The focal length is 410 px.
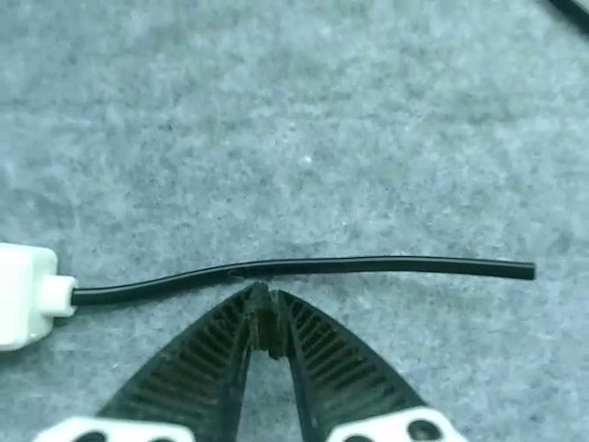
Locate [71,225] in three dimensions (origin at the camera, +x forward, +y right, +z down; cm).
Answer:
(13.4, -7.5, 0.1)

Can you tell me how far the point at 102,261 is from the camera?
134 mm

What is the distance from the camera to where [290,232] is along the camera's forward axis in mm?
134

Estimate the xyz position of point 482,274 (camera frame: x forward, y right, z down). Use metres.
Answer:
(0.123, 0.052, 0.016)

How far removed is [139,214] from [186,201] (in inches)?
0.61

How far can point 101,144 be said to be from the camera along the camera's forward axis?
13.5cm

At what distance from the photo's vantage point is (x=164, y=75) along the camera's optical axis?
13.5 centimetres

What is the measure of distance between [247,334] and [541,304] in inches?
3.81

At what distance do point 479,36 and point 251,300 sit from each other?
0.116 m

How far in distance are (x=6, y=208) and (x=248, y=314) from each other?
0.295ft

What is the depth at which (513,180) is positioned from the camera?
0.452 feet

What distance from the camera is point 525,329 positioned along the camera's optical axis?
0.135 m

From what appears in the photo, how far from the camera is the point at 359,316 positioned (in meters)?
0.134

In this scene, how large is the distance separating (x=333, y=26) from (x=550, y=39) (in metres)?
0.075

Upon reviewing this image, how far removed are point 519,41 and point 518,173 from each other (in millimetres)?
46

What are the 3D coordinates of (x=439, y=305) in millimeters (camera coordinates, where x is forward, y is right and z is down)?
(135, 43, 27)

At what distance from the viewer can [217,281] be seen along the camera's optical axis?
0.134 metres

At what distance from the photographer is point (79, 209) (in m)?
0.134
